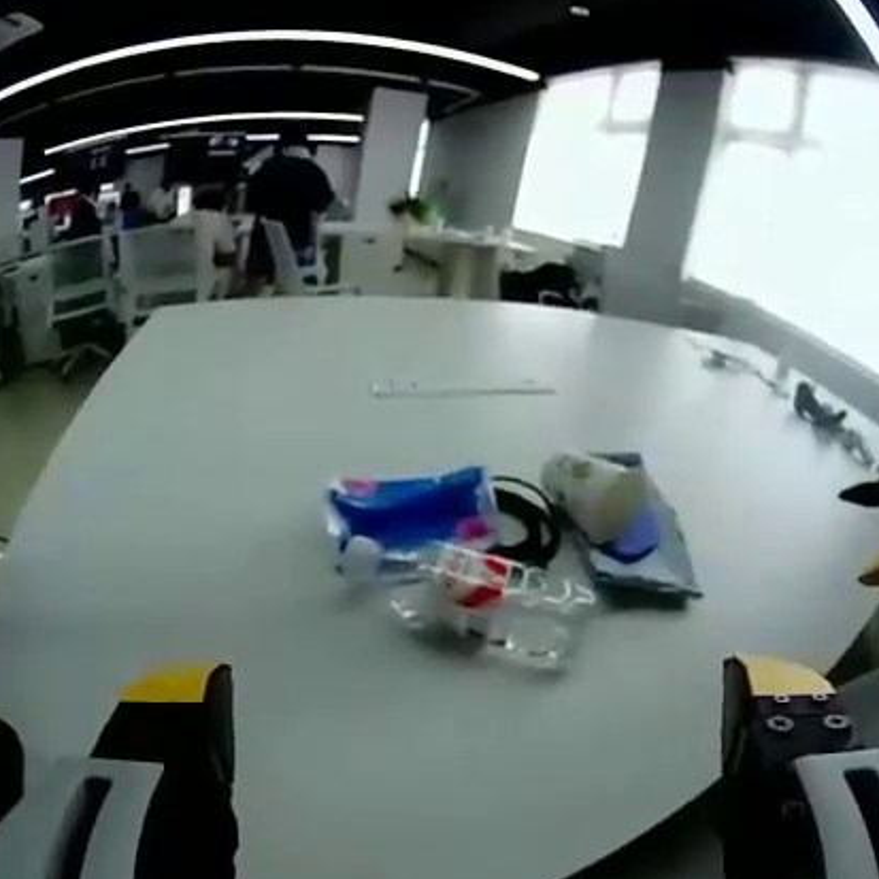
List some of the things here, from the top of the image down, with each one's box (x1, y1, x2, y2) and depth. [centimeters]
green potted plant: [387, 194, 438, 226], 314.1 cm
office chair: [262, 219, 360, 296], 186.9 cm
office chair: [119, 221, 215, 330], 188.3 cm
white ruler: [370, 379, 558, 398], 62.7 cm
white paper cup: [541, 453, 647, 545], 37.0 cm
blue plastic packet: [326, 466, 496, 551], 37.5 cm
black coiled cable: [492, 475, 562, 568], 44.0 cm
clear plastic bottle: [338, 538, 596, 668], 28.6 cm

